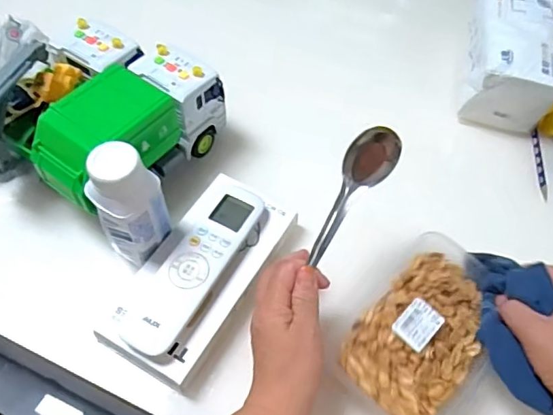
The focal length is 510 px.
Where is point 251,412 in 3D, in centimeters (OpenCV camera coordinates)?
(-1.7, 14.0, 35.1)

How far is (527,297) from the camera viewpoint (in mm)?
400

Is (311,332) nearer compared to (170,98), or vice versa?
(311,332)

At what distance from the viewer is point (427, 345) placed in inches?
16.45

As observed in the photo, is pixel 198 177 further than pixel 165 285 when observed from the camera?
Yes

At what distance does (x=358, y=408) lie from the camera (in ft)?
1.407

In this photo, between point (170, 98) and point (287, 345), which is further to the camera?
point (170, 98)

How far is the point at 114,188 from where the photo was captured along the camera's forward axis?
39.5 centimetres

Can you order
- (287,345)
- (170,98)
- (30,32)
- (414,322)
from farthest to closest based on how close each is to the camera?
1. (30,32)
2. (170,98)
3. (414,322)
4. (287,345)

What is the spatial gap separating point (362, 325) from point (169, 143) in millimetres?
252

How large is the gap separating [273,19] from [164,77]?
812mm

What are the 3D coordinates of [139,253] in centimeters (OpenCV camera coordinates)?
(-12.2, 4.1, 46.4)

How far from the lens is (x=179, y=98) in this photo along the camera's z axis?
48.1cm

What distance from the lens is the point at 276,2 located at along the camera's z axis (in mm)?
1209

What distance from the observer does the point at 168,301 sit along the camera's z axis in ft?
1.397

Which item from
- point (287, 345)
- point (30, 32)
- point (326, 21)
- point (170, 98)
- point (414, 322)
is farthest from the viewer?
point (326, 21)

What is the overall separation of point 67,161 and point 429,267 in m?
0.333

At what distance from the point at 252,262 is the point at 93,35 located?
28.4cm

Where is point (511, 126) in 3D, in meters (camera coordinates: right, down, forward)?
(0.273, -0.094, 0.581)

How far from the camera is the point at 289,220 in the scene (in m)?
0.496

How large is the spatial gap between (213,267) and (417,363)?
0.620ft

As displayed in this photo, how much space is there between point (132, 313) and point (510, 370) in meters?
0.303

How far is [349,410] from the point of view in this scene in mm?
428
